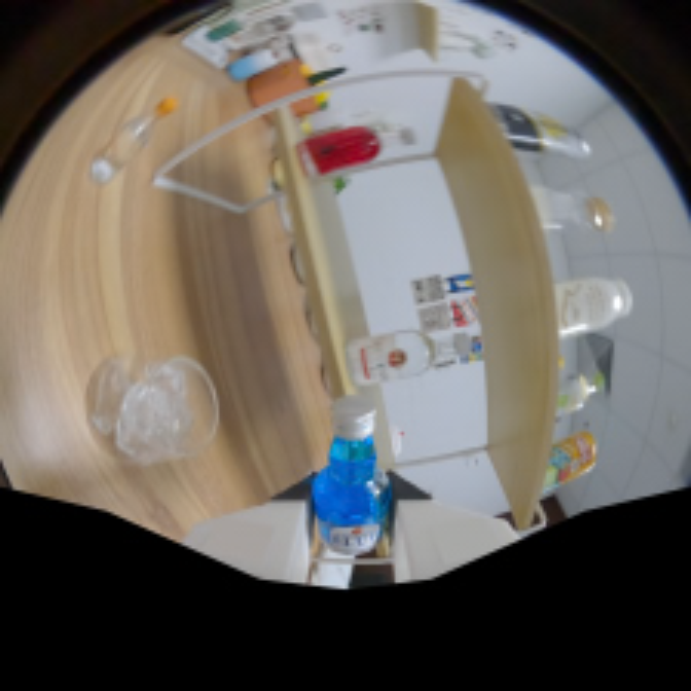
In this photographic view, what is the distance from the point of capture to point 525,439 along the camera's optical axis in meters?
0.22

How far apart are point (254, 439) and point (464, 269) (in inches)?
76.87

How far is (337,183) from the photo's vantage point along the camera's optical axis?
122.8cm

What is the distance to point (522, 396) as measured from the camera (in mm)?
224

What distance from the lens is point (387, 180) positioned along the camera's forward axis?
177.6cm

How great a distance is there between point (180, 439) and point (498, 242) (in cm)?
30.7

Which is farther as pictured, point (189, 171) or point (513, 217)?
point (189, 171)

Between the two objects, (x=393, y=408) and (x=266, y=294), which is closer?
(x=266, y=294)

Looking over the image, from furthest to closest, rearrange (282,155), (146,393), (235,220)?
(235,220)
(282,155)
(146,393)

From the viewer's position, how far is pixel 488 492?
2208 millimetres

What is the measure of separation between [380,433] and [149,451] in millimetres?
266

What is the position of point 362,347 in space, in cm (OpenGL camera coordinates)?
(1.3, 0.0, -20.9)

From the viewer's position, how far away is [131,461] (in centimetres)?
13.8

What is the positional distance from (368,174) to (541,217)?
2.04 metres

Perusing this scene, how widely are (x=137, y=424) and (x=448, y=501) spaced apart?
9.568 feet

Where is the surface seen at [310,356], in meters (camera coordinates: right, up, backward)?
(-0.078, -0.020, -0.591)

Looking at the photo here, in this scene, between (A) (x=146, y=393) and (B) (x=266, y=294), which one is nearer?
(A) (x=146, y=393)

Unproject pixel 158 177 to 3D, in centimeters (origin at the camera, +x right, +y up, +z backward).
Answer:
(-20.0, 18.2, -18.7)

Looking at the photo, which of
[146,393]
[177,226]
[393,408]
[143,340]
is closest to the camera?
[146,393]

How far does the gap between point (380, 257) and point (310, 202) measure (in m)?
1.84

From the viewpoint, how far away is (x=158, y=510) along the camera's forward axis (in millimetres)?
151

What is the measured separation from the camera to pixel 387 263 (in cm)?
192.9

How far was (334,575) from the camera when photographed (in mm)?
385
